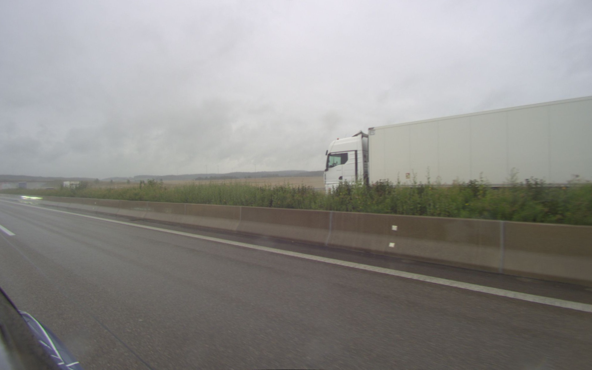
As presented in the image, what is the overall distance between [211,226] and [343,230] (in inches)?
209

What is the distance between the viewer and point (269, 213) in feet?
29.6

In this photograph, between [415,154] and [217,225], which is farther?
[415,154]

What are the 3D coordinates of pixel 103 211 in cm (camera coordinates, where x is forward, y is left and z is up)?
(1811, 1107, -160)

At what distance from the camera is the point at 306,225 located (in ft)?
26.0

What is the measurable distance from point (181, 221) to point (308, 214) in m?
6.30

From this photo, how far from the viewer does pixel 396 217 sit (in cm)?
643

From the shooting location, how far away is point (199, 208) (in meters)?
11.5

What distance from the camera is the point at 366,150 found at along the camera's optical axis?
50.2 ft

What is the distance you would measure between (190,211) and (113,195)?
966cm

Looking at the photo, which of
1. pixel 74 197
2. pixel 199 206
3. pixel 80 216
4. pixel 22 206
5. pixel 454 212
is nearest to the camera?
pixel 454 212

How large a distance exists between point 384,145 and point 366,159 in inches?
45.2

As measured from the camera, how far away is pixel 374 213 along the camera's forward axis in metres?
7.24

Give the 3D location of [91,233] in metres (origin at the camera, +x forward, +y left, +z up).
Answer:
(10.56, 6.86, -1.66)

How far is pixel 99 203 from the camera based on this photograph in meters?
19.3

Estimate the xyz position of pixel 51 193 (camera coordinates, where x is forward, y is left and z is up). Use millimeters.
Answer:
(30841, 24041, -933)

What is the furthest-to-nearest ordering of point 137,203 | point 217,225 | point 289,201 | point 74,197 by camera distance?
point 74,197
point 137,203
point 217,225
point 289,201

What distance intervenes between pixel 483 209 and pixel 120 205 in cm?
1694

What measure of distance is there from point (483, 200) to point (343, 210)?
9.86 ft

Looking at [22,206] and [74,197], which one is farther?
[22,206]

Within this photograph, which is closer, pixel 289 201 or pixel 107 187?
pixel 289 201

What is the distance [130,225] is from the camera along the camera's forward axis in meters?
12.8

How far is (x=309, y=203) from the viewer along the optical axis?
27.8 ft
